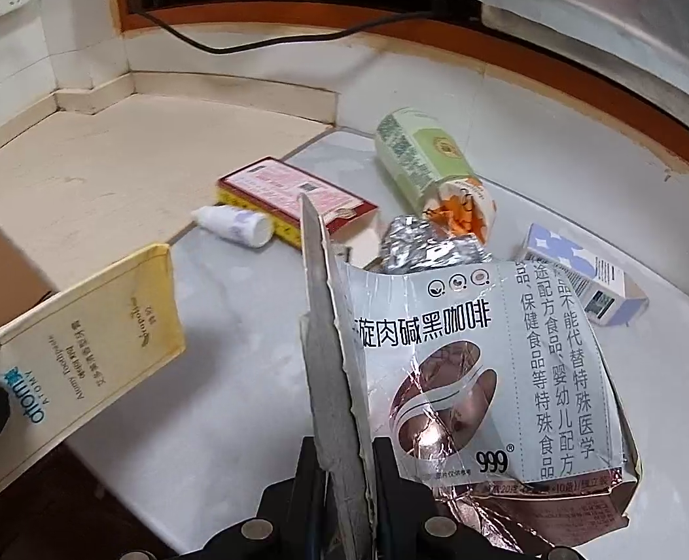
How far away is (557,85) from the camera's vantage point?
29.4 cm

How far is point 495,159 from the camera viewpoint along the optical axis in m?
0.374

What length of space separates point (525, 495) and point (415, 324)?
66mm

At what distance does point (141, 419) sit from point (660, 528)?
0.327 meters

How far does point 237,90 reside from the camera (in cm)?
47.3

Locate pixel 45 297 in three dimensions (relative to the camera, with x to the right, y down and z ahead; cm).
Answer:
(-21.7, 0.2, 23.6)

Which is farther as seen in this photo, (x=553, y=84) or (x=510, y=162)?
(x=510, y=162)

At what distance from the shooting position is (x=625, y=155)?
29.4 cm

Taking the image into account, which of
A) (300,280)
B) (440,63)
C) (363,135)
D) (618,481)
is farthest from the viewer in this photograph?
(363,135)

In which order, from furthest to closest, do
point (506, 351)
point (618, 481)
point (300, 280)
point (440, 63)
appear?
point (440, 63), point (300, 280), point (506, 351), point (618, 481)

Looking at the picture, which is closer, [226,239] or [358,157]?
[226,239]

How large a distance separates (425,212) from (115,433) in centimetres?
25.8

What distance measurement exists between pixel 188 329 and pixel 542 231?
0.258m

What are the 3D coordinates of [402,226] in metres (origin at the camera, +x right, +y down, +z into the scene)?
(0.038, -0.036, 0.265)

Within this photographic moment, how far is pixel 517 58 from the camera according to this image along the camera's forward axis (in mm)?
298

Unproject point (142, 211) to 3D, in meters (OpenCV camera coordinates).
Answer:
(-0.174, -0.066, 0.319)

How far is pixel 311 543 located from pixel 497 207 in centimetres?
35.1

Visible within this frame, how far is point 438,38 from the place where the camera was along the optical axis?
323 millimetres

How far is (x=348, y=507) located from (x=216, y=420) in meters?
0.135

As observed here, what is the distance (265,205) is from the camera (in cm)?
28.7

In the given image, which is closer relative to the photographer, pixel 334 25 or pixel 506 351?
pixel 506 351

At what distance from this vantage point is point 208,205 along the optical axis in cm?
32.5

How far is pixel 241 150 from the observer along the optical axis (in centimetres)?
39.6
